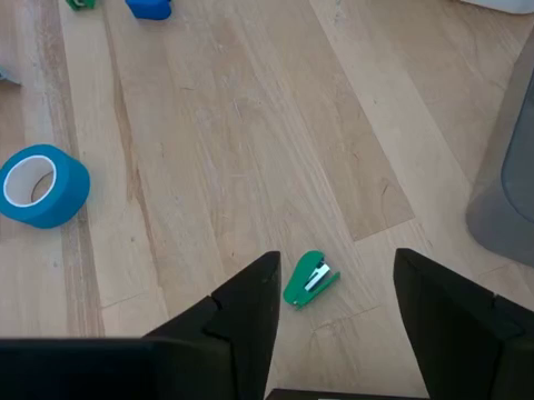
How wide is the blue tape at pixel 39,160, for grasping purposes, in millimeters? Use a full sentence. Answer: The true width of the blue tape at pixel 39,160 is 64 millimeters.
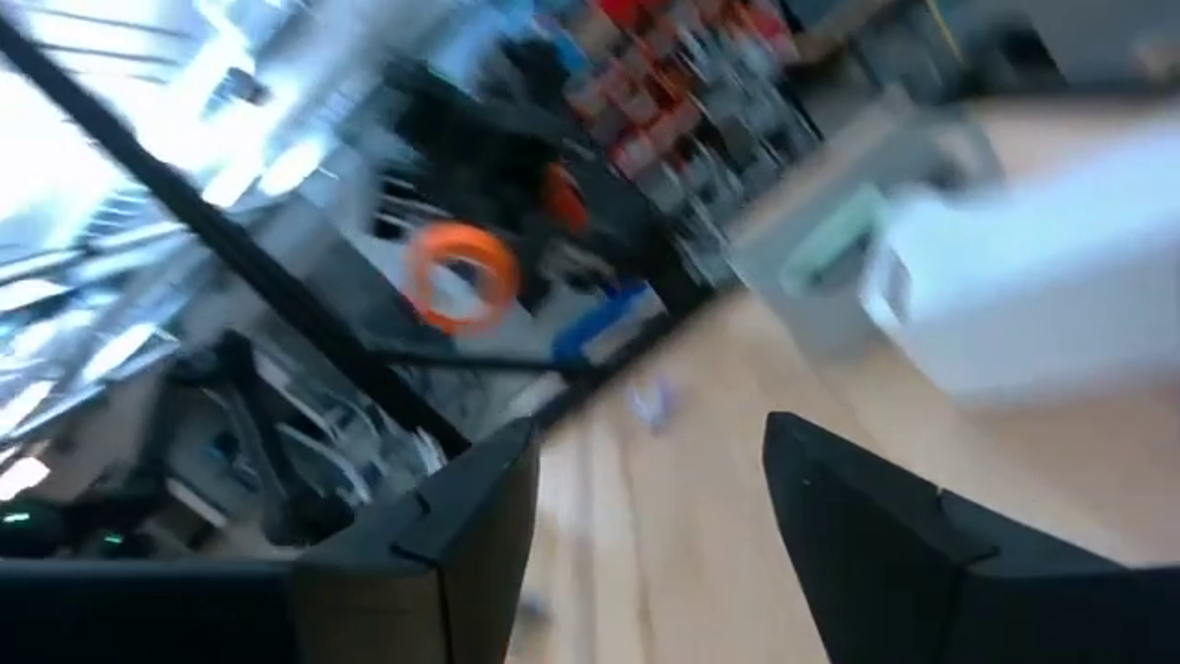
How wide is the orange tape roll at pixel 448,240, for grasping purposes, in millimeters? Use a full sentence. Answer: The true width of the orange tape roll at pixel 448,240 is 64 millimeters.
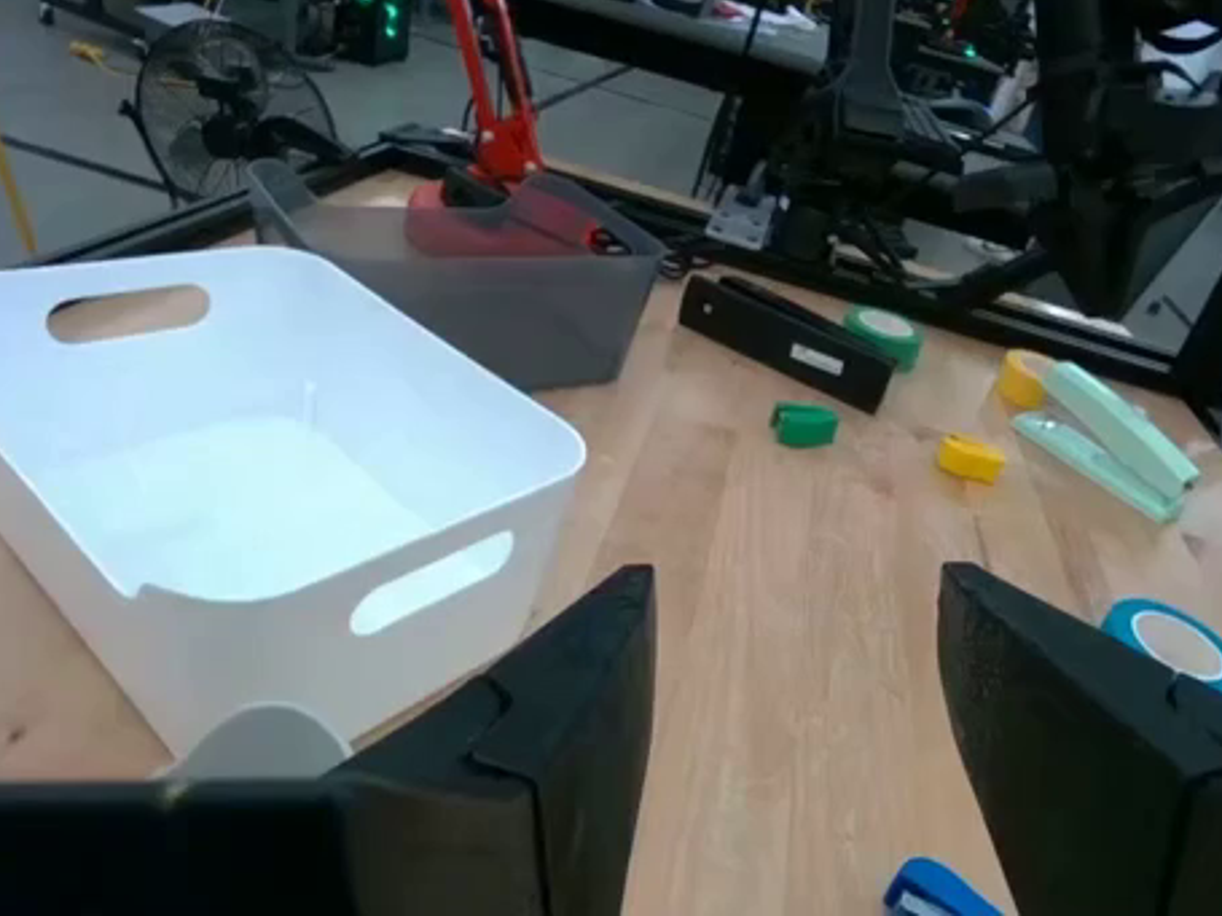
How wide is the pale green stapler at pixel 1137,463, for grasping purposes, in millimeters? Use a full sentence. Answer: The true width of the pale green stapler at pixel 1137,463 is 51 millimeters.
